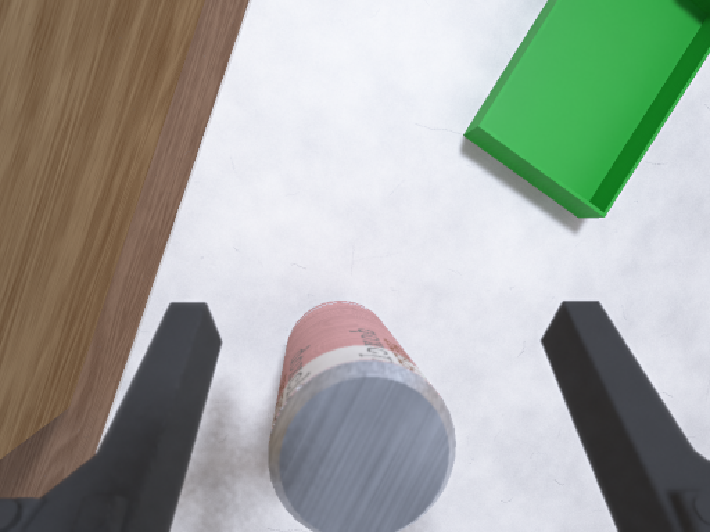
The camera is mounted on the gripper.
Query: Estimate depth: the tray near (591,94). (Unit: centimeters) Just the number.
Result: 25.6
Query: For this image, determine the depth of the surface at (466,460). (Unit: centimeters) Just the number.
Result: 27.3
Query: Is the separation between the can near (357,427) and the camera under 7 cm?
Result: No.
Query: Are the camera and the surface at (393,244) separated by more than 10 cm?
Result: Yes.
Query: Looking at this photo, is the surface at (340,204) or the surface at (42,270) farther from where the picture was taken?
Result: surface at (42,270)
